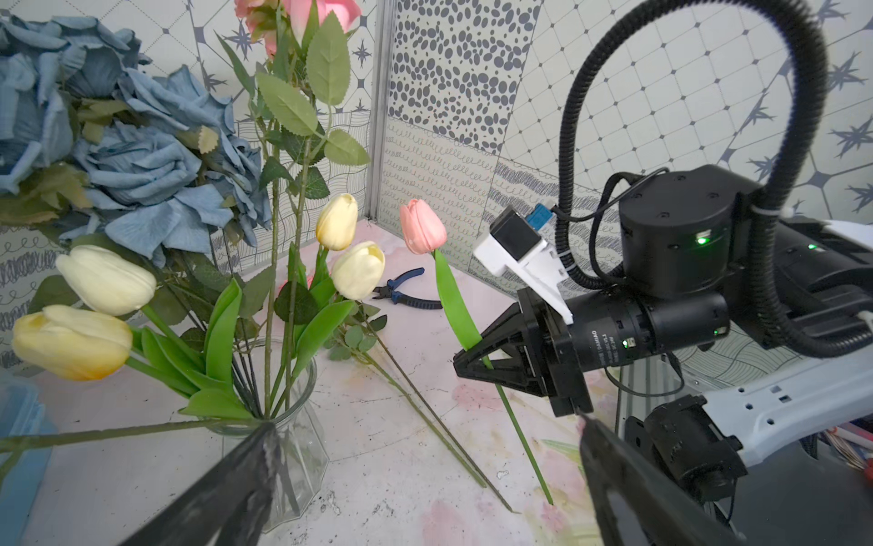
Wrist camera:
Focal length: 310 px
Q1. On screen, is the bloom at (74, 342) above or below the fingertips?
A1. Above

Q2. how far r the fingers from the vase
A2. Around 29.9 centimeters

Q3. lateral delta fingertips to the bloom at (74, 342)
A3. Left by 17.5 centimeters

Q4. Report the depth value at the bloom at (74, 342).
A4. Around 15.0 centimeters

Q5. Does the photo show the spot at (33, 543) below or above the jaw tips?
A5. Below

